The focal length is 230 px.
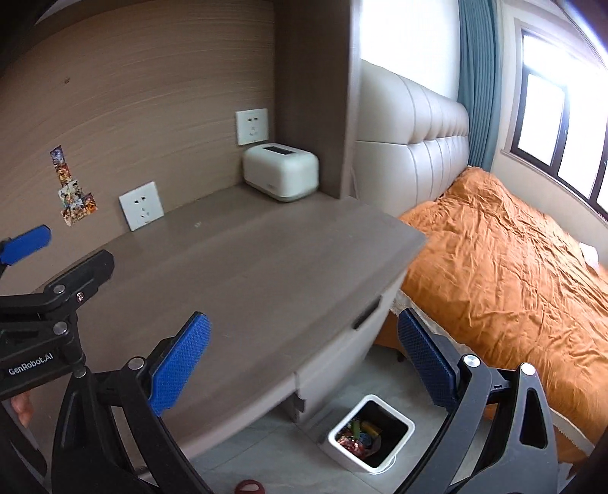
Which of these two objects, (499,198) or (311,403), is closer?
(311,403)

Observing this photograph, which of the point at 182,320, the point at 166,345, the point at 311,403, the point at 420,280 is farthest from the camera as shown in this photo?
the point at 420,280

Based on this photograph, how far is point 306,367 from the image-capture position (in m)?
0.235

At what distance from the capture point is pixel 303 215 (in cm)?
43.6

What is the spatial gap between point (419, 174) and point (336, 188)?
0.497m

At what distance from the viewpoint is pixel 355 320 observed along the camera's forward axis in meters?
0.269

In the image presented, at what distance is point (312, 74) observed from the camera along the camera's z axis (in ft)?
1.217

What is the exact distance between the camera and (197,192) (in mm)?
482

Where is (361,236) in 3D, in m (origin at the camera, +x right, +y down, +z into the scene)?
(0.101, -0.024, 0.385)

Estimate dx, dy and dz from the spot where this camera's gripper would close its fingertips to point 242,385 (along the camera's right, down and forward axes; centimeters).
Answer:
(-6.0, 9.6, 6.9)

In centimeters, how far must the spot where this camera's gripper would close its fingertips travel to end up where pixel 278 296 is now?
16.2

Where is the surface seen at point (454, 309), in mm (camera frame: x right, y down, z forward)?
(462, 179, 581)

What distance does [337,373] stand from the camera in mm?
536

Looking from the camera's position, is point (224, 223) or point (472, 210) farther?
point (472, 210)

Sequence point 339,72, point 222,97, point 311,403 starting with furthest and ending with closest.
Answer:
point 311,403 → point 222,97 → point 339,72

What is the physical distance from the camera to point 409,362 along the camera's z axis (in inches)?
36.27

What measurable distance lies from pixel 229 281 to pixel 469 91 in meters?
2.237

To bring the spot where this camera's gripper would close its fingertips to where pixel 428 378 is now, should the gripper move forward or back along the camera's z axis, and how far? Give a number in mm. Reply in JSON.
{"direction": "back", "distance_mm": 54}

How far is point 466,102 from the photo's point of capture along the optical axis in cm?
129.9

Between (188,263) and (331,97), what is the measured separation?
391 millimetres

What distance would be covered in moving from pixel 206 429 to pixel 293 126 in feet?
1.846

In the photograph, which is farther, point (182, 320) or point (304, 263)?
point (304, 263)

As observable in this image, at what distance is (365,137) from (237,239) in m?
0.466

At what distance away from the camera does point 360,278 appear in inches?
12.27

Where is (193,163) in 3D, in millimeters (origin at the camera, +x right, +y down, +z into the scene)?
(-234, -189, 440)

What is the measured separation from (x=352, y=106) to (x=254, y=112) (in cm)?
23.2

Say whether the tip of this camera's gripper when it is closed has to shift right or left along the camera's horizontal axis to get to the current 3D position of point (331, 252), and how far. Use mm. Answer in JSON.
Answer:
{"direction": "right", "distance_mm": 43}
